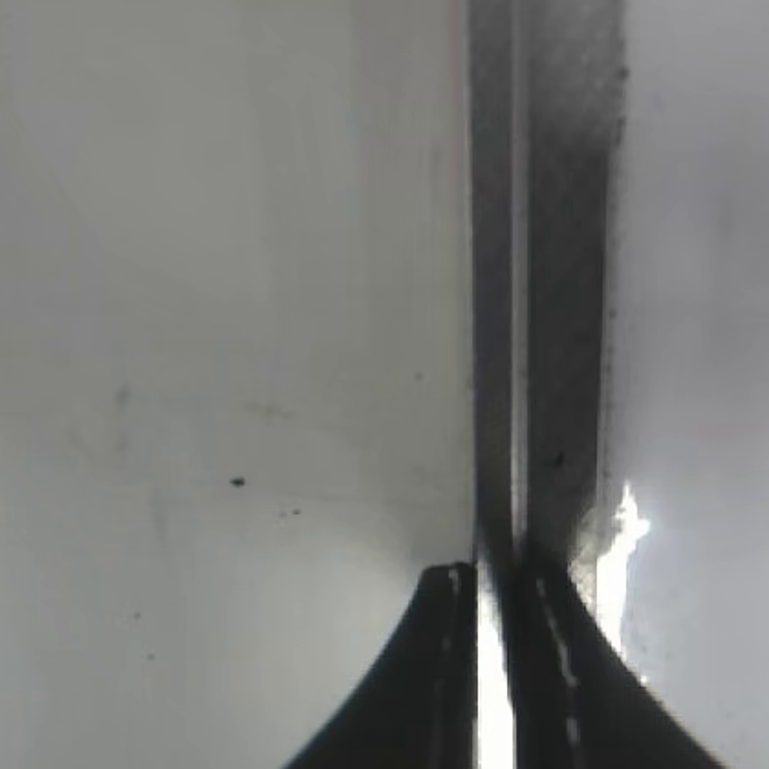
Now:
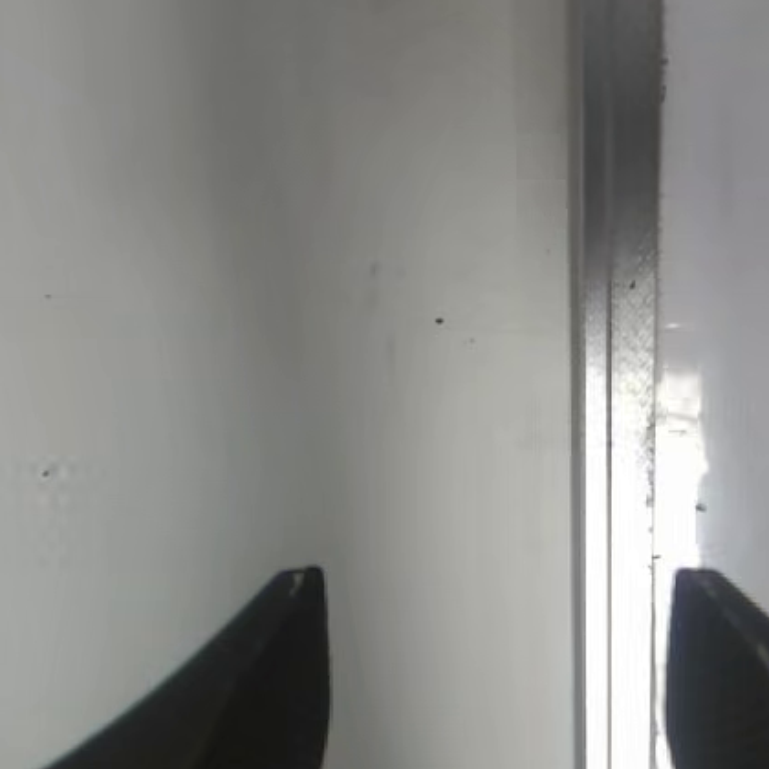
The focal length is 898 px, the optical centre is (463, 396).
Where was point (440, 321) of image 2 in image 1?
[239, 482]
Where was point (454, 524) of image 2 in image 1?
out of view
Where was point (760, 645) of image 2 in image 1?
on the gripper
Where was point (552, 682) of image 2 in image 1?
out of view
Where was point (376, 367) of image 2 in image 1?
[135, 546]
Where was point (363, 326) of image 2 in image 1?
[106, 482]
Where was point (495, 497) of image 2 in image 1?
hidden
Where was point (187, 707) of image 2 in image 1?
on the gripper
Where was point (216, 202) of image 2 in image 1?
out of view
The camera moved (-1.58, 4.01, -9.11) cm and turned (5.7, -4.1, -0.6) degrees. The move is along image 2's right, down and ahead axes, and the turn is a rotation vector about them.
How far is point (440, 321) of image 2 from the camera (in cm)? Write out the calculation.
In image 1: (239, 482)
Lens distortion: small
Without the rotation = (239, 482) rotated by (-5.7, 4.1, 0.6) degrees = (302, 569)
Shift in y = 569 - 321 = 248 px
Pixels from centre = 569 - 396 = 173 px
Depth = (focal length * move down - pixels from centre * move ahead) / shift = (898 * 4.01 - 173 * (-9.11)) / 248 = (3600.98 - (-1576.03)) / 248 = 5177.01 / 248 = 20.9 cm
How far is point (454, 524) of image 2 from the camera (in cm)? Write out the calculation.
In image 1: out of view, so can't triangulate
Depth: about 22.8 cm
